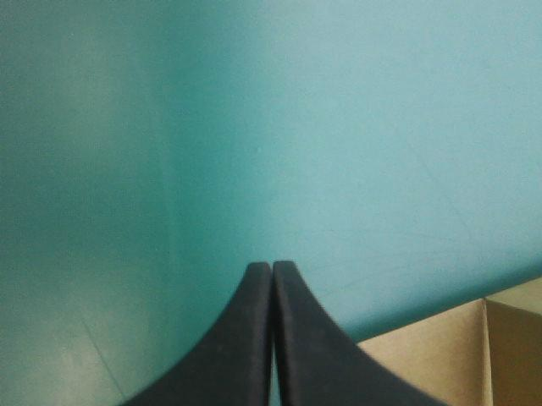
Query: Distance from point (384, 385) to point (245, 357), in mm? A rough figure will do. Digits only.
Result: 23
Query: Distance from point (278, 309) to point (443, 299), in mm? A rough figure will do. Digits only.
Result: 248
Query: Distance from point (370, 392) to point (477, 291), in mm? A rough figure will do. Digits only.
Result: 285
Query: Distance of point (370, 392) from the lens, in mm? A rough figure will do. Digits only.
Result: 60
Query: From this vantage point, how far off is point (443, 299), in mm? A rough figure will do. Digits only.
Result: 302
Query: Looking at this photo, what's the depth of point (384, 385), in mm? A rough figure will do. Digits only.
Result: 62
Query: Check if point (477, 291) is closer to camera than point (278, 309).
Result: No
